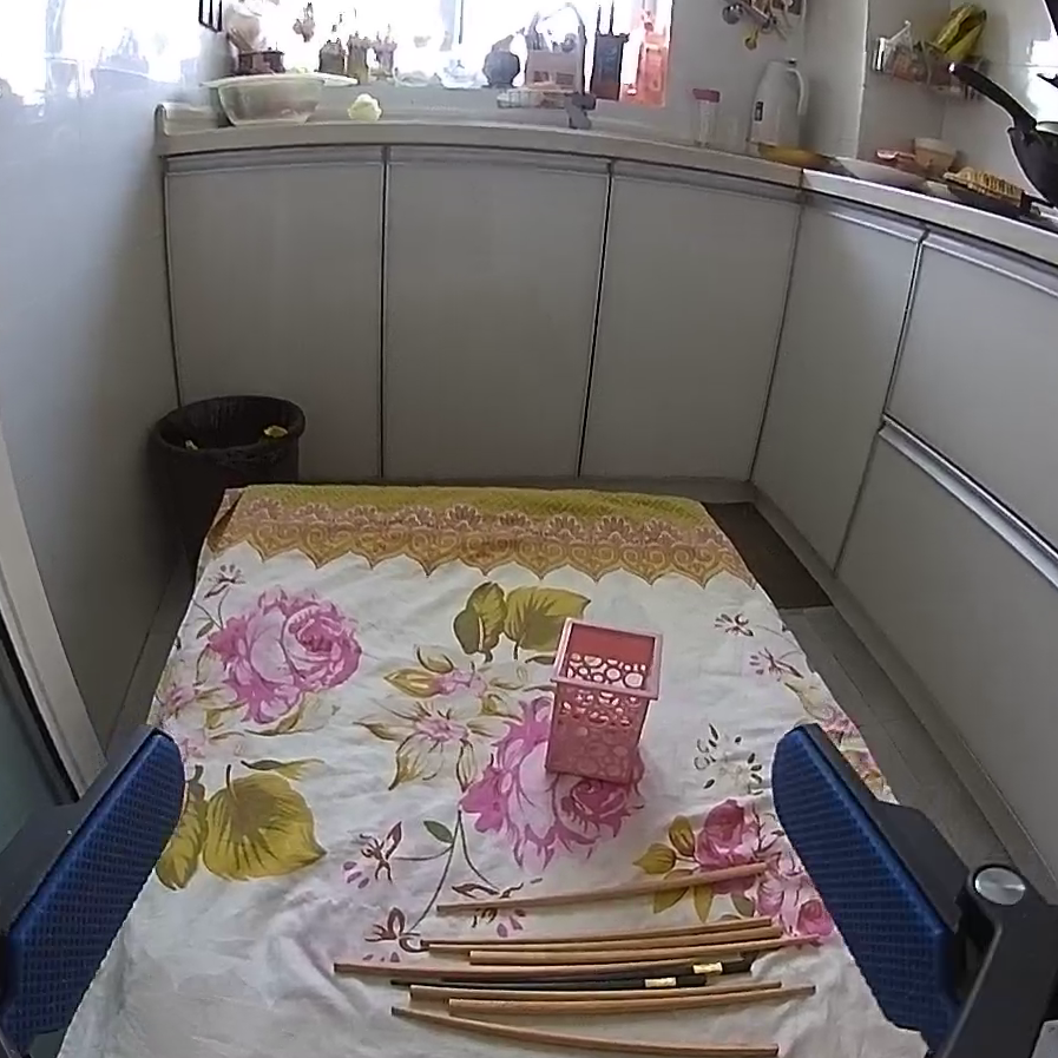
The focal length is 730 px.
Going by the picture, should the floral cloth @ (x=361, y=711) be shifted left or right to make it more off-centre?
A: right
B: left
B
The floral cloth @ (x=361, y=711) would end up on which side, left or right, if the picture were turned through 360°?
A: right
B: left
B
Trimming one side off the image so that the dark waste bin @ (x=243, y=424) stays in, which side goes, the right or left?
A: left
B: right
B
